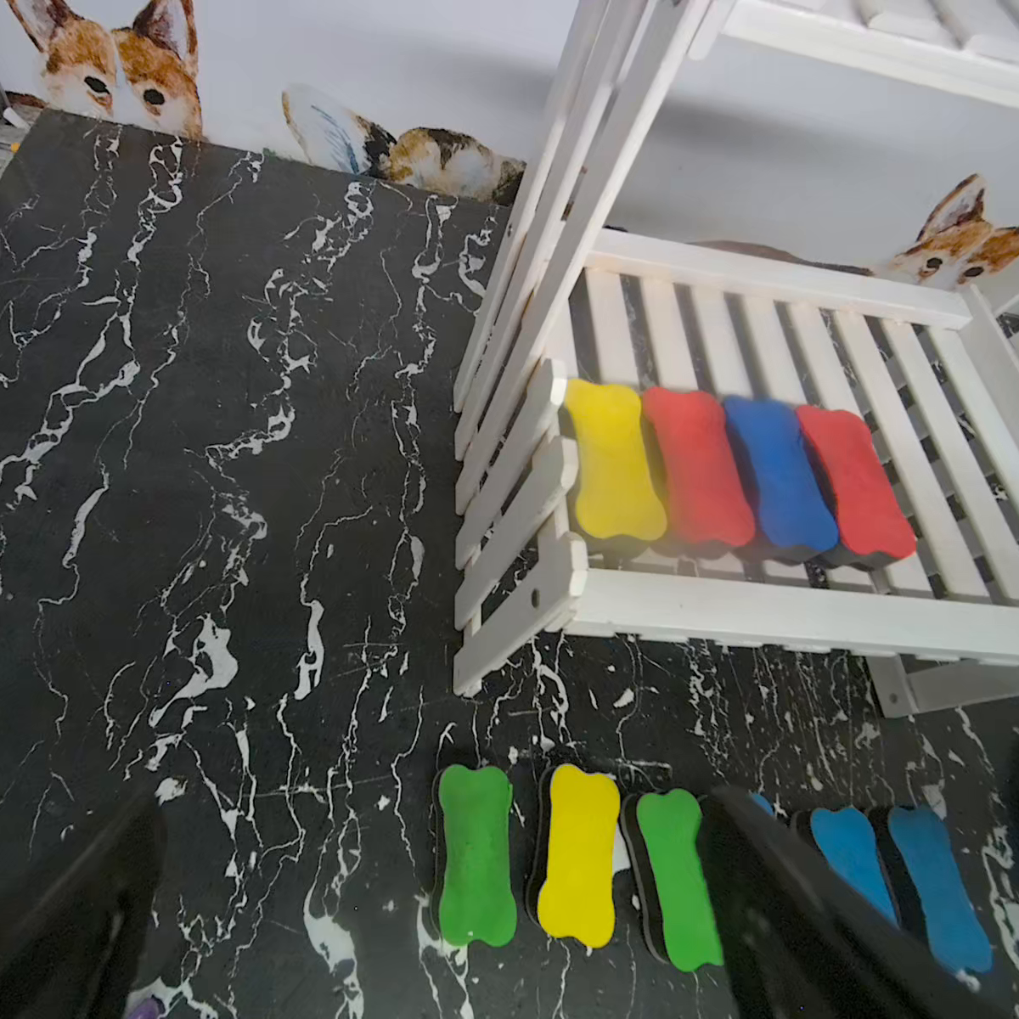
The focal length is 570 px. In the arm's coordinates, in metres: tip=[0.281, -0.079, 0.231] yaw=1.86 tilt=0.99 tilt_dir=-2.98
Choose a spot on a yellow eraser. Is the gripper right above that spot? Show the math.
Yellow eraser: pixel (574, 900)
Where the gripper would land: (348, 833)
Offset right in the picture: about 0.110 m
Offset up in the picture: about -0.026 m
Picture right, in the arm's axes = (cos(yaw), sin(yaw)) = (cos(1.86), sin(1.86)) = (-0.285, 0.958)
Picture up, in the arm's axes = (-sin(yaw), cos(yaw)) = (-0.958, -0.285)
Move = offset right * picture right + offset up * picture up = 0.110 * (-0.285, 0.958) + (-0.026) * (-0.958, -0.285) = (-0.006, 0.113) m
Goal = tip + move = (0.281, -0.079) + (-0.006, 0.113) = (0.275, 0.034) m
Length of the move = sqrt((-0.006)^2 + 0.113^2) = 0.113 m
Lined up (within 0.02 m)? 0.113 >= 0.02, so no
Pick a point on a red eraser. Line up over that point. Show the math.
Red eraser: pixel (710, 515)
Where the gripper would land: (348, 833)
Offset right in the picture: about 0.124 m
Offset up in the picture: about 0.102 m
Picture right, in the arm's axes = (cos(yaw), sin(yaw)) = (cos(1.86), sin(1.86)) = (-0.285, 0.958)
Picture up, in the arm's axes = (-sin(yaw), cos(yaw)) = (-0.958, -0.285)
Move = offset right * picture right + offset up * picture up = 0.124 * (-0.285, 0.958) + 0.102 * (-0.958, -0.285) = (-0.133, 0.090) m
Goal = tip + move = (0.281, -0.079) + (-0.133, 0.090) = (0.148, 0.011) m
Length of the move = sqrt((-0.133)^2 + 0.090^2) = 0.161 m
Lined up before the move (within 0.02 m)? 0.161 >= 0.02, so no
